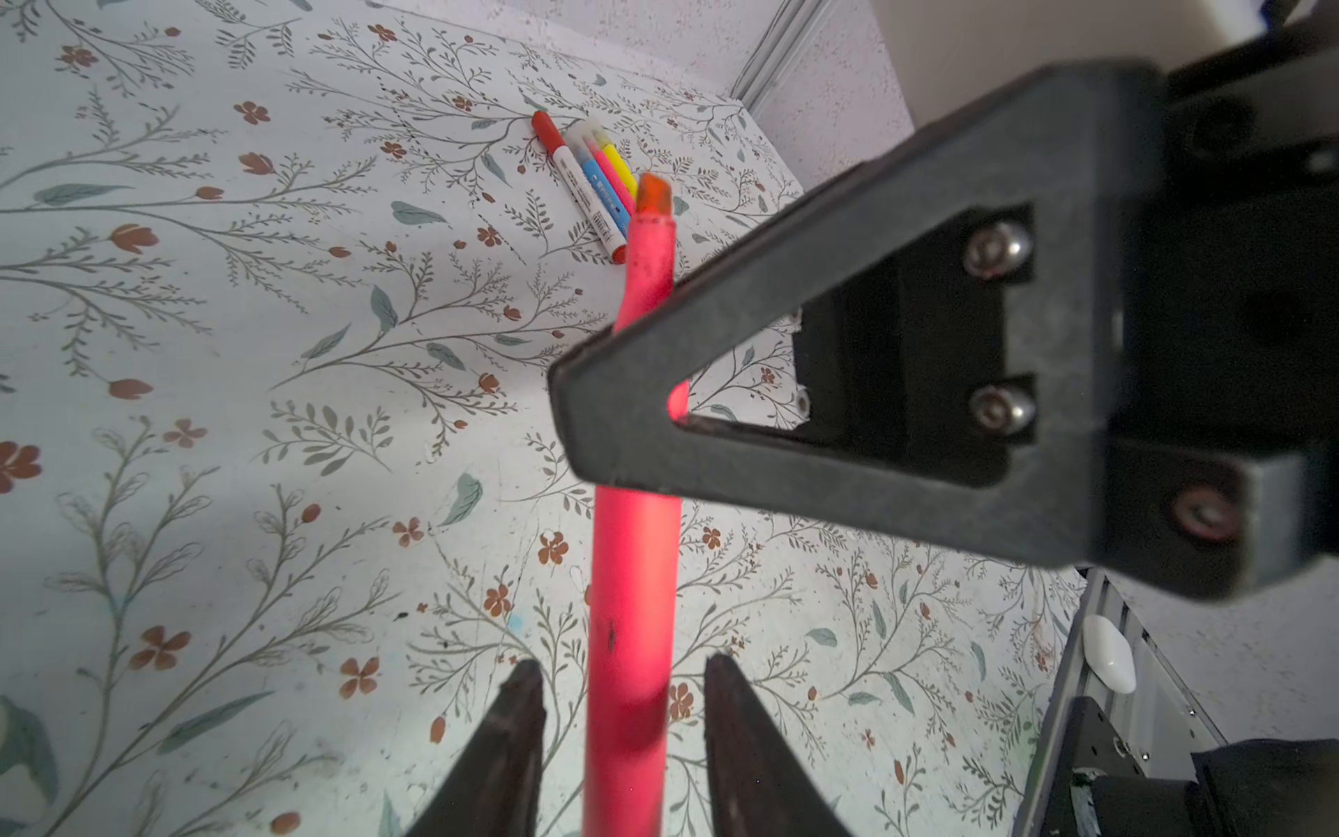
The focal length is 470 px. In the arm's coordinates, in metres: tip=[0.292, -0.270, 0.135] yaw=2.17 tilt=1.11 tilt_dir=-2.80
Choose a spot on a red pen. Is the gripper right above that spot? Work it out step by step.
Red pen: at (634, 556)
Going straight down, the gripper lands at: (626, 684)
Error right in the image: about -0.010 m
Error up in the image: about 0.017 m
Image right, in the arm's axes = (cos(yaw), sin(yaw)) = (cos(2.17), sin(2.17)) = (-0.564, 0.826)
Image up, in the arm's axes = (-sin(yaw), cos(yaw)) = (-0.826, -0.564)
Move = error right * image right + error up * image up = -0.010 * (-0.564, 0.826) + 0.017 * (-0.826, -0.564) = (-0.008, -0.018) m
New position = tip + move = (0.292, -0.270) + (-0.008, -0.018) = (0.284, -0.288) m
Distance to move = sqrt((-0.008)^2 + (-0.018)^2) = 0.01970 m
Lined up (within 0.02 m)? 0.01970 < 0.02, so yes
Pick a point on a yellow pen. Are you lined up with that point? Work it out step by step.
Yellow pen: at (597, 132)
Going straight down, the gripper lands at: (626, 684)
Error right in the image: about 0.033 m, ignoring height (the point only appears left of the landing spot because of the viewpoint)
Error up in the image: about 0.429 m
Image right, in the arm's axes = (cos(yaw), sin(yaw)) = (cos(2.17), sin(2.17)) = (-0.564, 0.826)
Image up, in the arm's axes = (-sin(yaw), cos(yaw)) = (-0.826, -0.564)
Move = error right * image right + error up * image up = 0.033 * (-0.564, 0.826) + 0.429 * (-0.826, -0.564) = (-0.373, -0.215) m
New position = tip + move = (0.292, -0.270) + (-0.373, -0.215) = (-0.081, -0.485) m
Distance to move = sqrt((-0.373)^2 + (-0.215)^2) = 0.431 m
Lined up (within 0.02 m)? 0.431 >= 0.02, so no
